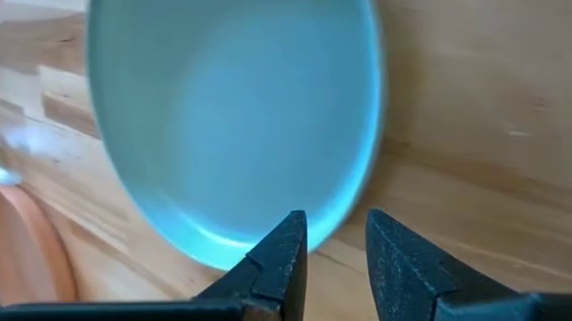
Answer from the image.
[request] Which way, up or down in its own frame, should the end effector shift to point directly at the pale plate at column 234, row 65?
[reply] Shift up.
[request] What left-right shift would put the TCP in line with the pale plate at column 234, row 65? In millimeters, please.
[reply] It's 45 millimeters to the left.
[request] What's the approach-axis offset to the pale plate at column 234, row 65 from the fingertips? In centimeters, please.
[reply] 9.0 centimeters in the pointing direction.
